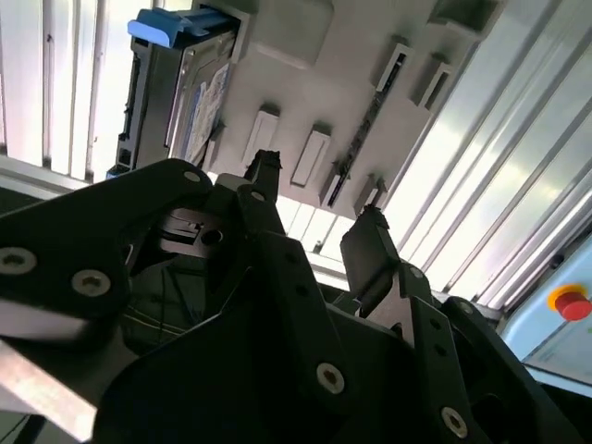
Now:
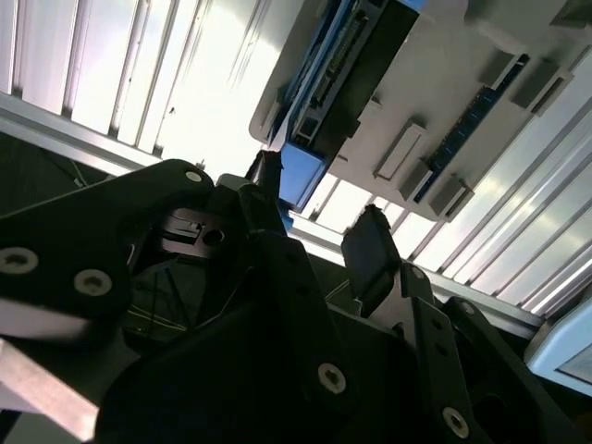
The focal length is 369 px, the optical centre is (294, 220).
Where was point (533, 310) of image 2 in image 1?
[489, 304]
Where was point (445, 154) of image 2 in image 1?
[351, 156]
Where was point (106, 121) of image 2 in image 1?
[39, 154]
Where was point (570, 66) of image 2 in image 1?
[463, 61]
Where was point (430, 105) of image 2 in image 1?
[330, 111]
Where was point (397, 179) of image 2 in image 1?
[312, 185]
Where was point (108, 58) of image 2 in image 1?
[28, 98]
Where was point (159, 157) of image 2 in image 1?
[92, 182]
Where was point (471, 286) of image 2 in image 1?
hidden
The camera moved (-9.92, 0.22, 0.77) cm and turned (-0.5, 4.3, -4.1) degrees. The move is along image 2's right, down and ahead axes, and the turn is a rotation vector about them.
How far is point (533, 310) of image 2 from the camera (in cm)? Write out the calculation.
In image 1: (489, 304)
Lens distortion: small
Corrected for the turn = (489, 304) rotated by (0.5, -4.3, 4.1) degrees = (448, 310)
Parallax in x = 448 − 533 = -85 px
Pixels from centre = 448 − 294 = 154 px
Depth = (focal length × move right − pixels from centre × move ahead) / parallax = (369 × (-9.92) − 154 × 0.77) / (-85) = (-3660.48 − 118.58) / (-85) = -3779.06 / (-85) = 44.5 cm
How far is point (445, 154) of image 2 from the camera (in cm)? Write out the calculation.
In image 1: (351, 156)
Lens distortion: small
Corrected for the turn = (351, 156) rotated by (0.5, -4.3, 4.1) degrees = (327, 157)
Parallax in x = 327 − 445 = -118 px
Pixels from centre = 327 − 294 = 33 px
Depth = (focal length × move right − pixels from centre × move ahead) / parallax = (369 × (-9.92) − 33 × 0.77) / (-118) = (-3660.48 − 25.41) / (-118) = -3685.89 / (-118) = 31.2 cm
